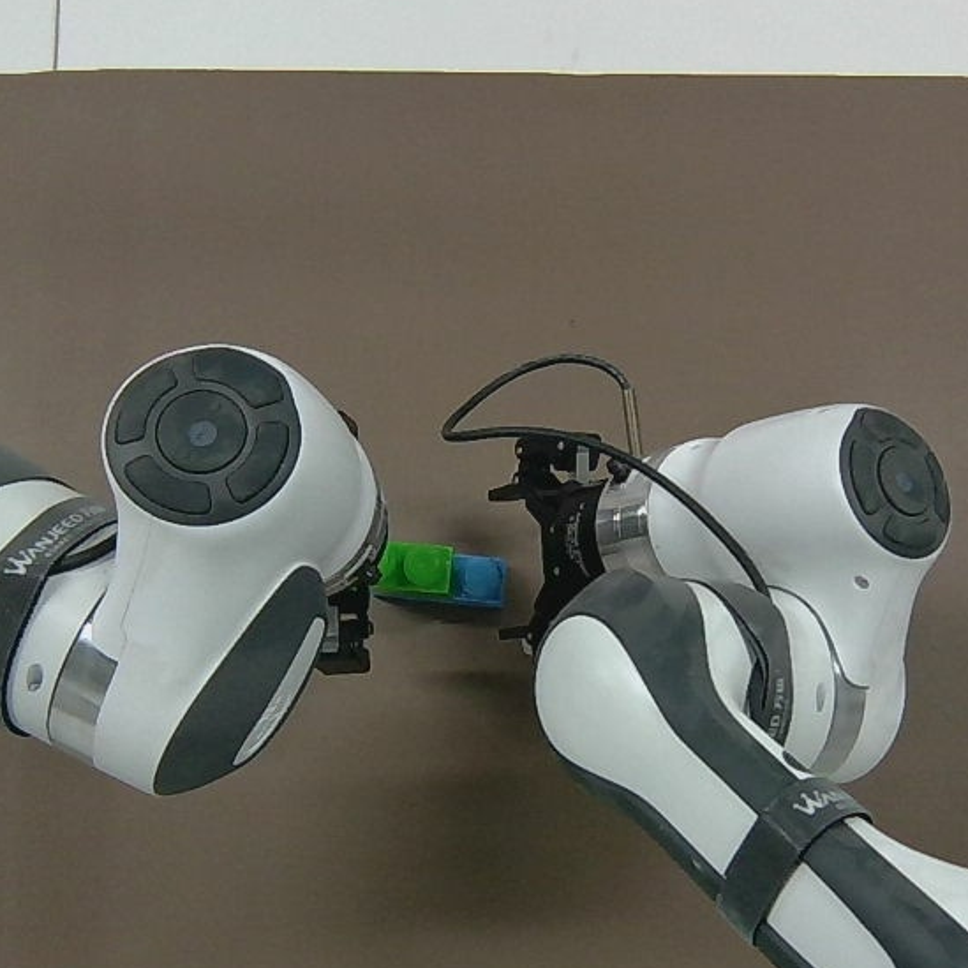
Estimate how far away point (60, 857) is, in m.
0.835
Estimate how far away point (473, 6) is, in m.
0.913
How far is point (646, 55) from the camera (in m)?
0.902
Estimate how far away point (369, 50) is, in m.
0.907
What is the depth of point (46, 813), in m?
0.838
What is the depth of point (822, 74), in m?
0.895
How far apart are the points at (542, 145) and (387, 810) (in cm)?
49.6
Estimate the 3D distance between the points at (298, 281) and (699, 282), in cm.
29.3
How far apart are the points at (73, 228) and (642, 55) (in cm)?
44.0
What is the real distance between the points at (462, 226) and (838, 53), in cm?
31.3
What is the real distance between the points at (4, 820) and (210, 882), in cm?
14.8
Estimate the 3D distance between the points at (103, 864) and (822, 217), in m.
0.691
